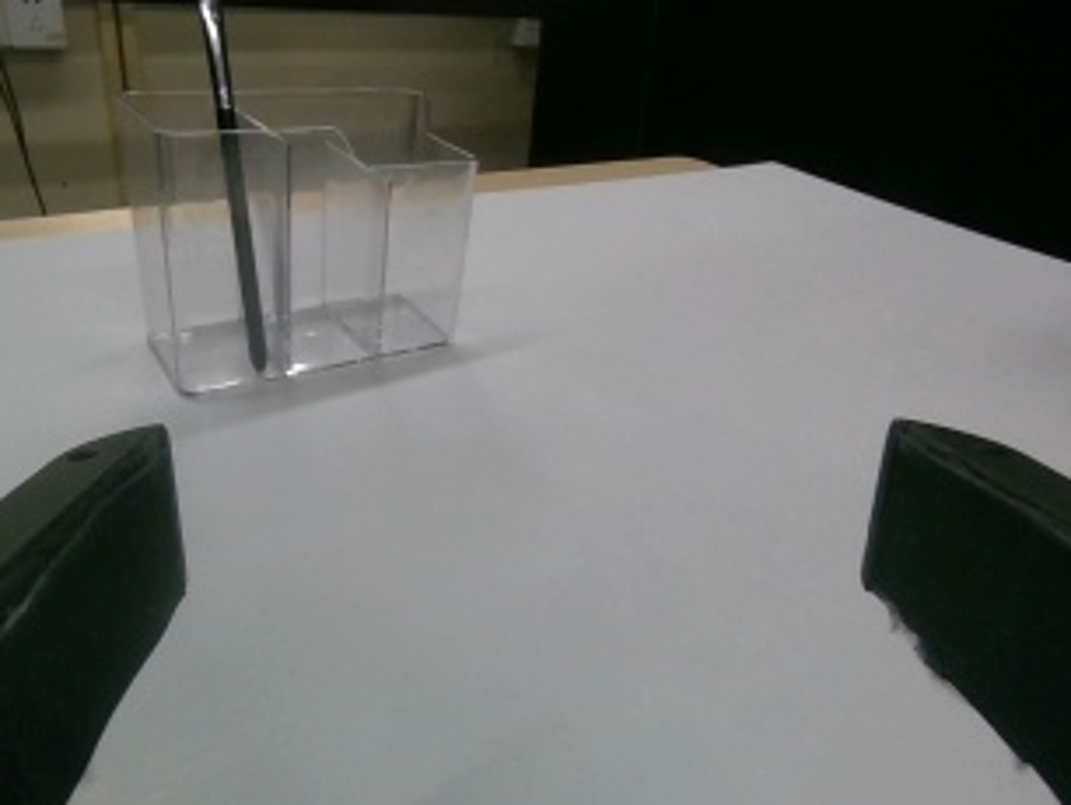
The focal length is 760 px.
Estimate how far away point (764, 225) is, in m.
0.561
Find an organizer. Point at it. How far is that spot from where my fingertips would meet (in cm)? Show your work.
Where the fingertips would meet: at (514, 456), depth ≈ 11.4 cm
Organizer: at (358, 180), depth ≈ 28.2 cm
Ahead = object depth - fingertip depth = 28.2 - 11.4 = 16.8 cm
Right of the fingertips ≈ -4.3 cm
Down from the fingertips ≈ -9.1 cm
Straight-line distance = √(ahead² + right² + down²) = √(16.8² + (-4.3)² + (-9.1)²) = 19.6 cm
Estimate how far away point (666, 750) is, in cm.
18.8
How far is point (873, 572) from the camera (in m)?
0.086
